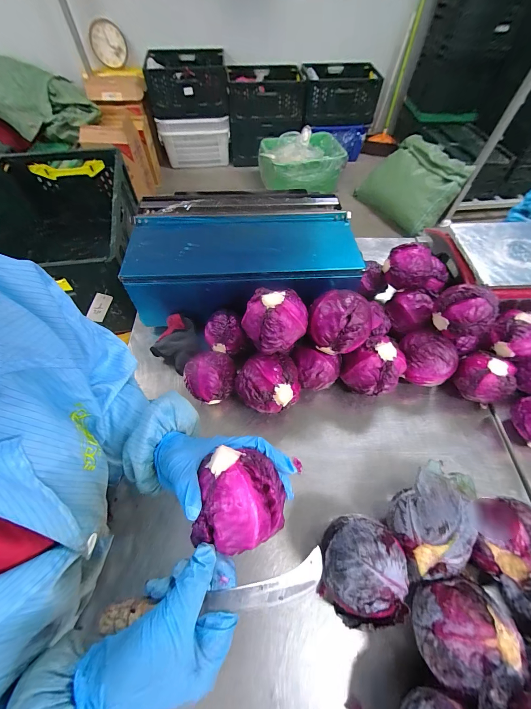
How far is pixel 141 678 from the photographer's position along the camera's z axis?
197mm

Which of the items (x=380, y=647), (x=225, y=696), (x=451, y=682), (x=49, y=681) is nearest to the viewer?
(x=49, y=681)

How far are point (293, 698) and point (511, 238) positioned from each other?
101.8 cm

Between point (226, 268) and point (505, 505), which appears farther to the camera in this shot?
point (226, 268)

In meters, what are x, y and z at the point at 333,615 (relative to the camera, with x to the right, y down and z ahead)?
(0.105, 0.404, 0.435)

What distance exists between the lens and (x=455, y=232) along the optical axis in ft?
2.408

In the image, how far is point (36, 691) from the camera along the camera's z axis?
7.84 inches

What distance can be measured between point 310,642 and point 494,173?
2856 millimetres

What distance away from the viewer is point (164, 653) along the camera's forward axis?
203mm

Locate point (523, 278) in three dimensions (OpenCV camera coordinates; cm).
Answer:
(58.7, -17.2, 63.7)

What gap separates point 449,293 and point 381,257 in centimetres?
34.4

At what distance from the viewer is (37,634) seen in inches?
9.46

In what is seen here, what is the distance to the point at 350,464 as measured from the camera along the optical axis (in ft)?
1.801

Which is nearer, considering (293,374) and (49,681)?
(49,681)

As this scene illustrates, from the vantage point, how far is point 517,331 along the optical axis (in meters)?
0.544

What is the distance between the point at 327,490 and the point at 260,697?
0.289 metres

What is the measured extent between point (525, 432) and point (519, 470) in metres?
0.082

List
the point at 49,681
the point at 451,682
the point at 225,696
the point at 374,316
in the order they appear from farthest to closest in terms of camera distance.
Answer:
the point at 374,316 > the point at 225,696 > the point at 451,682 > the point at 49,681

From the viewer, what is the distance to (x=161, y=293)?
1.970 ft

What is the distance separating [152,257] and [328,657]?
0.751 metres

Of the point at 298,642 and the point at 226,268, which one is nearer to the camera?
the point at 298,642

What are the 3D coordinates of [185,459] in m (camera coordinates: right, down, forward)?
(-0.083, 0.108, 0.289)

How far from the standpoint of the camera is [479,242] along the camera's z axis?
0.701 m
